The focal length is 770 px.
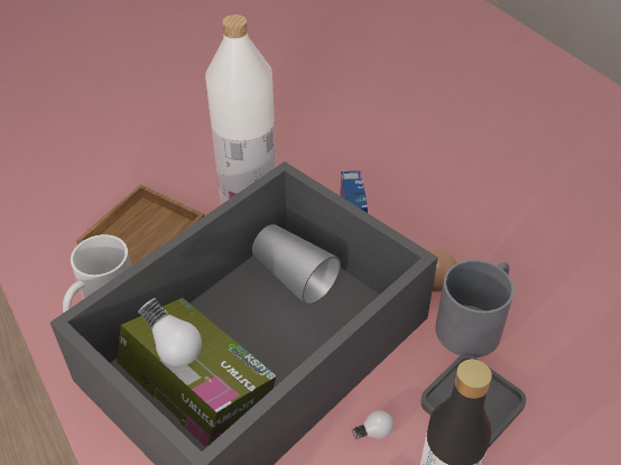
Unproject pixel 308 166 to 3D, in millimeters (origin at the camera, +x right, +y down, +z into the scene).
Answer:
(-3, -106, 1234)

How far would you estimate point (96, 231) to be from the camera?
1.115 m

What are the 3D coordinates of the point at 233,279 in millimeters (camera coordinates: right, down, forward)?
(-106, 65, 1066)

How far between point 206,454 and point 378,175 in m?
0.592

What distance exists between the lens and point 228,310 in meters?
1.028

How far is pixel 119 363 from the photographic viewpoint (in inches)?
36.72

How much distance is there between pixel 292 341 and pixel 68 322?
28.2cm

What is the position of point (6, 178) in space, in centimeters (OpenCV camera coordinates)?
(-48.6, -8.6, 121.7)

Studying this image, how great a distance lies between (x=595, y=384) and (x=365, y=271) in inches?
12.42

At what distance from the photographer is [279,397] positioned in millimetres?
802

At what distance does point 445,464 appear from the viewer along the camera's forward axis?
75.9cm

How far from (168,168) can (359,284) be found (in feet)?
1.254

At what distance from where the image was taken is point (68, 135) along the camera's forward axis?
4.241 ft

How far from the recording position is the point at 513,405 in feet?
3.052

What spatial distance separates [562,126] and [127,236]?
0.735 m

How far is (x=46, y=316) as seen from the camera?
1.026 m

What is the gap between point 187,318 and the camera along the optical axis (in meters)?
0.940
